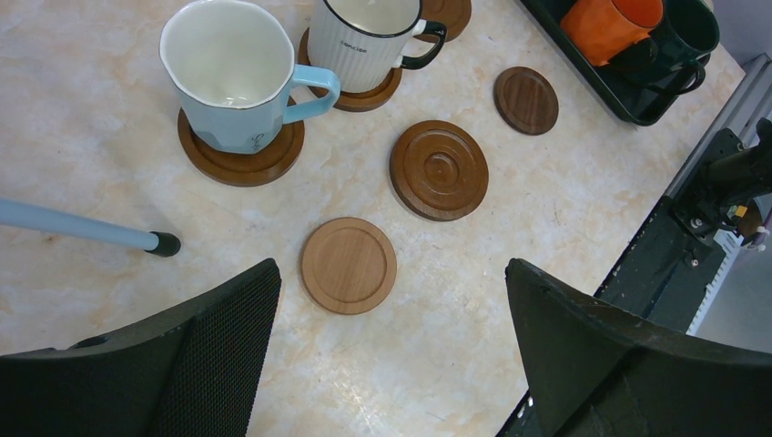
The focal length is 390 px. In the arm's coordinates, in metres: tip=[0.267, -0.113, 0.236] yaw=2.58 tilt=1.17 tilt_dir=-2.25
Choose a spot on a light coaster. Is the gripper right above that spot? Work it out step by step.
Light coaster: at (349, 265)
Spot straight below the gripper: (328, 305)
Offset right in the image ≈ 0.017 m
Offset up in the image ≈ 0.037 m
Image right, in the arm's axes = (cos(yaw), sin(yaw)) = (cos(2.58), sin(2.58)) = (-0.846, 0.533)
Image up, in the arm's axes = (-sin(yaw), cos(yaw)) = (-0.533, -0.846)
Move = offset right · image right + offset up · image up = 0.017 · (-0.846, 0.533) + 0.037 · (-0.533, -0.846) = (-0.034, -0.022) m
New position = tip + move = (0.267, -0.113) + (-0.034, -0.022) = (0.233, -0.135) m
Distance to move = √((-0.034)² + (-0.022)²) = 0.040 m
Lined up (within 0.02 m)? 0.040 ≥ 0.02, so no
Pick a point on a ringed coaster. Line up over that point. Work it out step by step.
Ringed coaster: at (439, 170)
Spot straight below the gripper: (328, 305)
Offset right in the image ≈ 0.110 m
Offset up in the image ≈ 0.141 m
Image right, in the arm's axes = (cos(yaw), sin(yaw)) = (cos(2.58), sin(2.58)) = (-0.846, 0.533)
Image up, in the arm's axes = (-sin(yaw), cos(yaw)) = (-0.533, -0.846)
Move = offset right · image right + offset up · image up = 0.110 · (-0.846, 0.533) + 0.141 · (-0.533, -0.846) = (-0.168, -0.061) m
New position = tip + move = (0.267, -0.113) + (-0.168, -0.061) = (0.099, -0.174) m
Distance to move = √((-0.168)² + (-0.061)²) = 0.179 m
Lined up before the move (within 0.02 m)? 0.179 ≥ 0.02, so no
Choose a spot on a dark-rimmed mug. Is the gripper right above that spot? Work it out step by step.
Dark-rimmed mug: at (364, 41)
Spot straight below the gripper: (328, 305)
Offset right in the image ≈ 0.008 m
Offset up in the image ≈ 0.203 m
Image right, in the arm's axes = (cos(yaw), sin(yaw)) = (cos(2.58), sin(2.58)) = (-0.846, 0.533)
Image up, in the arm's axes = (-sin(yaw), cos(yaw)) = (-0.533, -0.846)
Move = offset right · image right + offset up · image up = 0.008 · (-0.846, 0.533) + 0.203 · (-0.533, -0.846) = (-0.115, -0.167) m
New position = tip + move = (0.267, -0.113) + (-0.115, -0.167) = (0.152, -0.280) m
Distance to move = √((-0.115)² + (-0.167)²) = 0.203 m
Lined up (within 0.02 m)? 0.203 ≥ 0.02, so no
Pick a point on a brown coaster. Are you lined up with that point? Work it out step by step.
Brown coaster: at (241, 164)
Spot straight below the gripper: (328, 305)
Offset right in the image ≈ -0.084 m
Offset up in the image ≈ 0.121 m
Image right, in the arm's axes = (cos(yaw), sin(yaw)) = (cos(2.58), sin(2.58)) = (-0.846, 0.533)
Image up, in the arm's axes = (-sin(yaw), cos(yaw)) = (-0.533, -0.846)
Move = offset right · image right + offset up · image up = -0.084 · (-0.846, 0.533) + 0.121 · (-0.533, -0.846) = (0.007, -0.147) m
New position = tip + move = (0.267, -0.113) + (0.007, -0.147) = (0.274, -0.260) m
Distance to move = √(0.007² + (-0.147)²) = 0.147 m
Lined up (within 0.02 m)? 0.147 ≥ 0.02, so no
